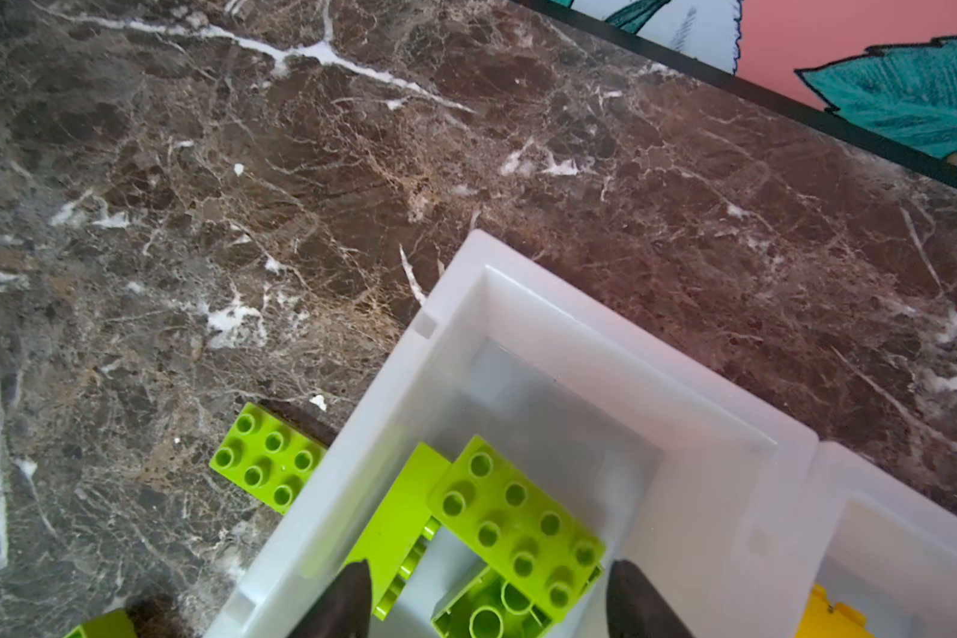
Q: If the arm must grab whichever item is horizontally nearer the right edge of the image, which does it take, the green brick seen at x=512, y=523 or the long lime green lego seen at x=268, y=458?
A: the green brick
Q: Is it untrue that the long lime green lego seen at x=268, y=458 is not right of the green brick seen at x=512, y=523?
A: no
